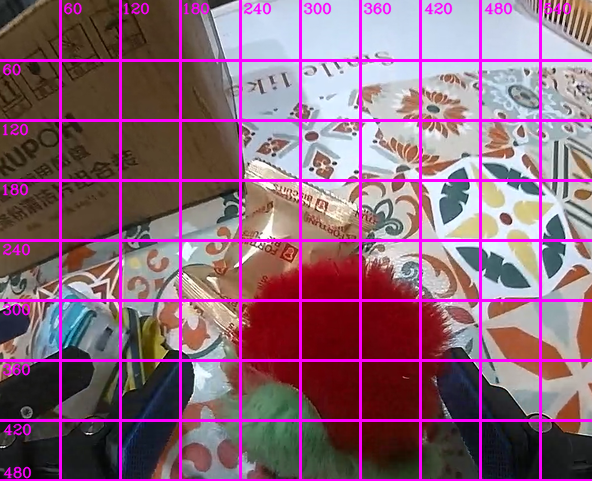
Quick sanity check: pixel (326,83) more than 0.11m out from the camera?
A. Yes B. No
A
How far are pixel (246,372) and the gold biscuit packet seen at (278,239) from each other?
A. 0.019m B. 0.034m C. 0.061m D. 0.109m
C
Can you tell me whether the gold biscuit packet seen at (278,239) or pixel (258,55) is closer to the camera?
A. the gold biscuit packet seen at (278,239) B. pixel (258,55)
A
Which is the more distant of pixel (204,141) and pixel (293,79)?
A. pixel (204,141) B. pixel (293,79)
B
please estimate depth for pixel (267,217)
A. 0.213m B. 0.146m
B
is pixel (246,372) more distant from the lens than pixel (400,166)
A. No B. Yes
A
